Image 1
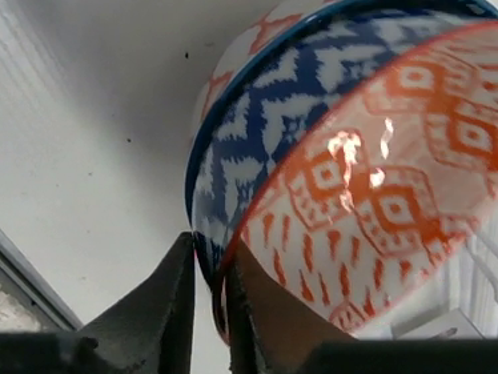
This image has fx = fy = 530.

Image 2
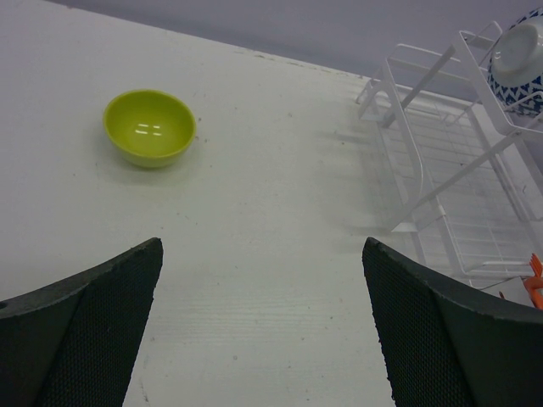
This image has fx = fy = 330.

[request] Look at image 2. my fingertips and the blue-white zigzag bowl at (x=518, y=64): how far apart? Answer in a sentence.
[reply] The straight-line distance between the gripper tips and the blue-white zigzag bowl at (x=518, y=64) is 14.3in.
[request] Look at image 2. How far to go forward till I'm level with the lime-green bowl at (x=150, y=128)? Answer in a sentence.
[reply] Ignoring sideways offset, the lime-green bowl at (x=150, y=128) is ahead of the fingertips along the gripper's axis by 12.0in.
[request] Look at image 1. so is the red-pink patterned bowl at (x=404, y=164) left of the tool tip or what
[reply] no
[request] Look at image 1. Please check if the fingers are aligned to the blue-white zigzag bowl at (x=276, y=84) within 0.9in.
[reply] no
